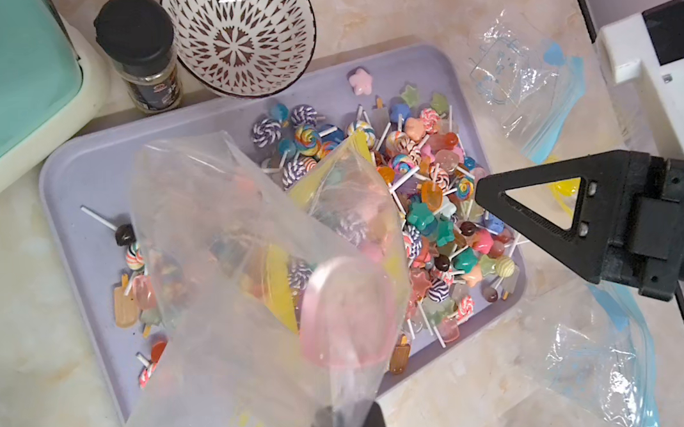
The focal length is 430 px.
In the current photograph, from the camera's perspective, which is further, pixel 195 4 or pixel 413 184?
pixel 413 184

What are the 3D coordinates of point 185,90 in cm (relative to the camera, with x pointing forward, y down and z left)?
(35.4, -9.7, 13.0)

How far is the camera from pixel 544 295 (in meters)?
0.468

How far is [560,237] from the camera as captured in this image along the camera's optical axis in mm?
248

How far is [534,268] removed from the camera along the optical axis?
470mm

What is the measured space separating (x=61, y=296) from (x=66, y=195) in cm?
6.7

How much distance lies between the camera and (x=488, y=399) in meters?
0.433

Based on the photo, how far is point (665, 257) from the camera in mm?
210

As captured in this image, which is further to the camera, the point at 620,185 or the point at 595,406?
the point at 595,406

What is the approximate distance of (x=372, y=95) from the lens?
41.5cm

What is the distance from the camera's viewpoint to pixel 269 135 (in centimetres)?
37.1

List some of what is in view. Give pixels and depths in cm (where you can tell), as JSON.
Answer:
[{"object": "clear ziploc bag", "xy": [253, 287]}, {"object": "patterned bowl", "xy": [237, 19], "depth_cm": 35.5}, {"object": "lilac tray", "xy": [80, 176], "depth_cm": 31.3}, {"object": "black-capped spice jar", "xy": [141, 54], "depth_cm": 24.1}, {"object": "blurred pink sweet", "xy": [343, 316]}]

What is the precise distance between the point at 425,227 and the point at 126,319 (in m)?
0.253

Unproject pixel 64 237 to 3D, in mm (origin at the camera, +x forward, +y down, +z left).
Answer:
(306, 15, 198)

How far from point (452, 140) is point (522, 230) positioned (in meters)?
0.197

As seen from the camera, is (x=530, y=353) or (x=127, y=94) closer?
(x=127, y=94)

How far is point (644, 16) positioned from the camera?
0.765 feet

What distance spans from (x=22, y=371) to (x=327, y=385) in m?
0.299
